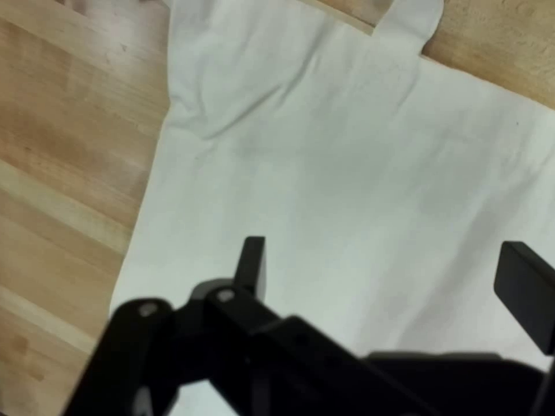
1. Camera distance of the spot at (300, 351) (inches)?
~3.3 inches
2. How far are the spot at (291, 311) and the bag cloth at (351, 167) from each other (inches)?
~3.5 inches
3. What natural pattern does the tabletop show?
Woodgrain
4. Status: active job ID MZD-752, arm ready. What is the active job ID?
MZD-752
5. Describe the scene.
A white cloth item that looks like a tote bag lies on a light wooden surface, with part of a handle visible at the top. Black gripper parts reach in from the bottom and right of the view.
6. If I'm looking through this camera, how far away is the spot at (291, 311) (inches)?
~9.6 inches
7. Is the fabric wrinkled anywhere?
Yes, it has some creases.
